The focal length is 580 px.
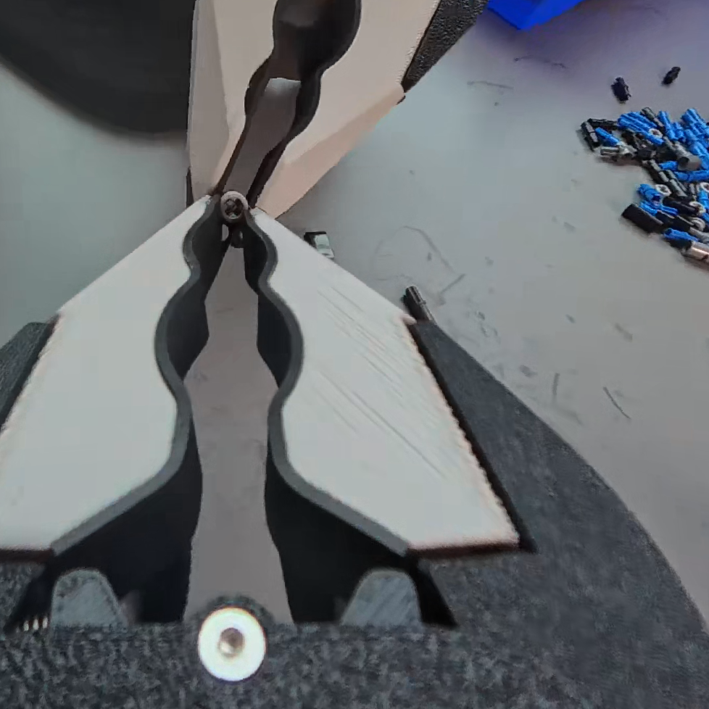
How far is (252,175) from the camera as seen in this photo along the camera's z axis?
0.891 feet

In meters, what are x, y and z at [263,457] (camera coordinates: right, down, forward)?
(-0.032, 0.034, 0.200)

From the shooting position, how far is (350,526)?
0.071 metres

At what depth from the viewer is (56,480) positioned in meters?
0.067

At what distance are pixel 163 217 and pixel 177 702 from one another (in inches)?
8.11

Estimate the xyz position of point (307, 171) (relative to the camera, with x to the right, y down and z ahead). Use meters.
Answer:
(-0.014, -0.051, 0.157)

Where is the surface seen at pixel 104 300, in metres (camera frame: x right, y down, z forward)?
(-0.043, -0.009, 0.094)

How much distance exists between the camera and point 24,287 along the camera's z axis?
194 millimetres

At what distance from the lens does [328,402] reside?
0.275 feet

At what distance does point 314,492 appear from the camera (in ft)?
0.239

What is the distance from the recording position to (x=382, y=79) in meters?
0.161

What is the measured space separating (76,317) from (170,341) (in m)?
0.017

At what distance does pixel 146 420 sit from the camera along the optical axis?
76 millimetres

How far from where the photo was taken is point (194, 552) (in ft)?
0.593
